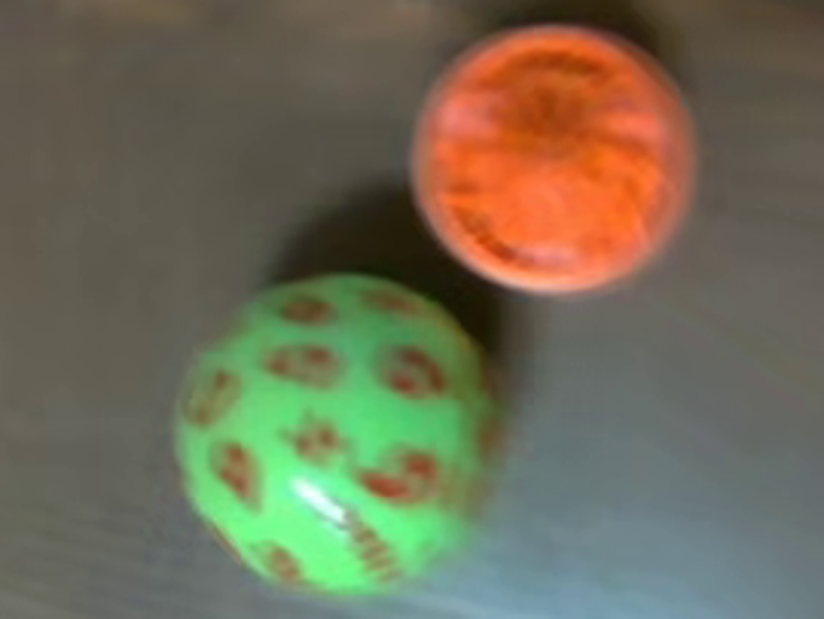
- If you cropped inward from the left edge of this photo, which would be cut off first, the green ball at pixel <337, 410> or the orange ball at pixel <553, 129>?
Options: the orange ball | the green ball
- the green ball
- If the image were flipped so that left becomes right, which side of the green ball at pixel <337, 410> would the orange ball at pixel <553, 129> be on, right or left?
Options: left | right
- left
